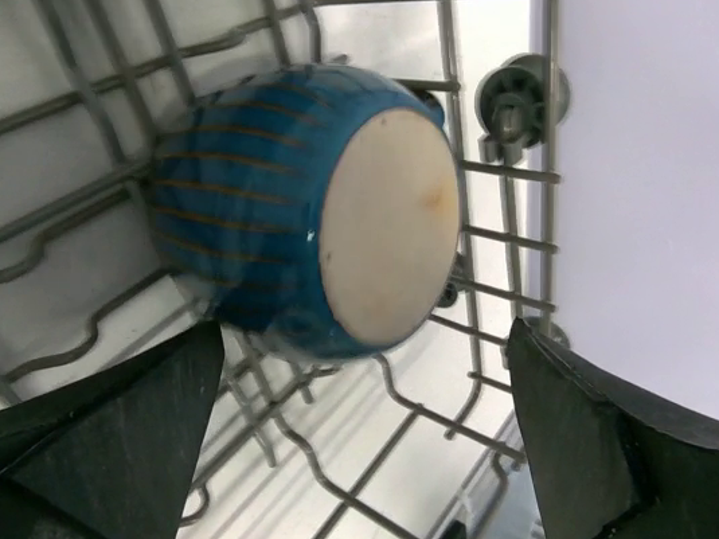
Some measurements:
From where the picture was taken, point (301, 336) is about 14.0 centimeters away.
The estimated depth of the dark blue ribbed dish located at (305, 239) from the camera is 12.6 centimeters.
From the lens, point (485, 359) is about 41.8 centimeters away.
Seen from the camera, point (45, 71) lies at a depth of 13.5 centimeters.
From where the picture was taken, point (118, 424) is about 9.4 centimeters away.
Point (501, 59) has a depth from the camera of 31.7 centimeters.
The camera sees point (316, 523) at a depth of 28.7 centimeters.
